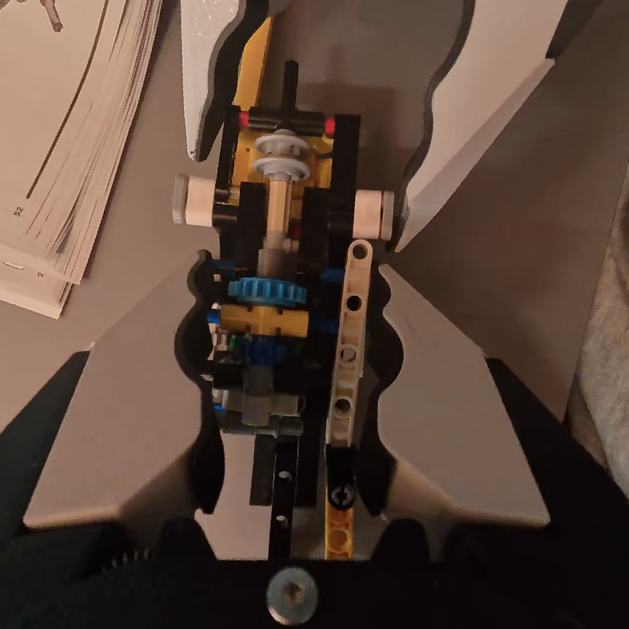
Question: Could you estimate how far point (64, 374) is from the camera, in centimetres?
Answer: 8.5 centimetres

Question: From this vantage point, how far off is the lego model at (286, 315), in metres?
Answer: 0.118 metres

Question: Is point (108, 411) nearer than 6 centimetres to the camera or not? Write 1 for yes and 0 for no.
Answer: 0

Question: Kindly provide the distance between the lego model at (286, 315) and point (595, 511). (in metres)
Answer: 0.077 metres

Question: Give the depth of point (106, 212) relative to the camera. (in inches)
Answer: 6.6 inches

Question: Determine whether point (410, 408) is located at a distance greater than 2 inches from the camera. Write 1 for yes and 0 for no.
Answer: 1

